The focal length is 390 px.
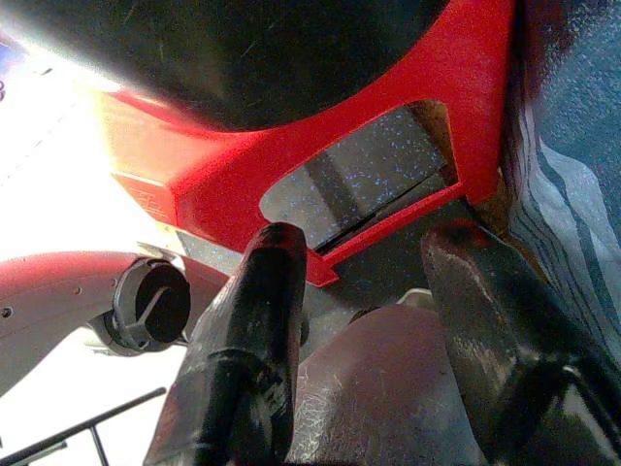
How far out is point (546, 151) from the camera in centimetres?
25.5

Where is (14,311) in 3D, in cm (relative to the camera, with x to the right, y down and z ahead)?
(-18.6, 5.5, 24.4)

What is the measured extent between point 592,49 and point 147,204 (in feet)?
0.834

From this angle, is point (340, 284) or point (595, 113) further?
point (340, 284)

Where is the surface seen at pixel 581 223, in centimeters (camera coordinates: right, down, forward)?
(17.4, 0.0, 25.0)

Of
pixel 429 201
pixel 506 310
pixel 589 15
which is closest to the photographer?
pixel 506 310

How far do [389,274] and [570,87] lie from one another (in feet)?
1.579

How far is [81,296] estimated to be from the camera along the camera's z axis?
0.284m

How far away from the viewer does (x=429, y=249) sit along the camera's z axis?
93 mm

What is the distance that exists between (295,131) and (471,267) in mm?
187

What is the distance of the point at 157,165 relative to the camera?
0.237m

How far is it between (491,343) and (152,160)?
0.222 metres

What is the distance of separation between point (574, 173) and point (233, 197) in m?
0.215

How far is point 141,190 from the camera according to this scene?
247 mm

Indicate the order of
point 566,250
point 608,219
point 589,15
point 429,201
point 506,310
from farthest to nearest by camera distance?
point 429,201, point 566,250, point 608,219, point 589,15, point 506,310

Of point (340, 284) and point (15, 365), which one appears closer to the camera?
point (15, 365)

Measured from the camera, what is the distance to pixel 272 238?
8.7cm

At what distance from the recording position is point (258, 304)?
0.212 feet

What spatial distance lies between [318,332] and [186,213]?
45.8cm

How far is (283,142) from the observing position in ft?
0.810

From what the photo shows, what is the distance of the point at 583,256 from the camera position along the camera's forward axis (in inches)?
10.74

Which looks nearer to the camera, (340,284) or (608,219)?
(608,219)

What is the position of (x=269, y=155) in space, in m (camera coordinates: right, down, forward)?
(-0.027, -0.044, 0.253)
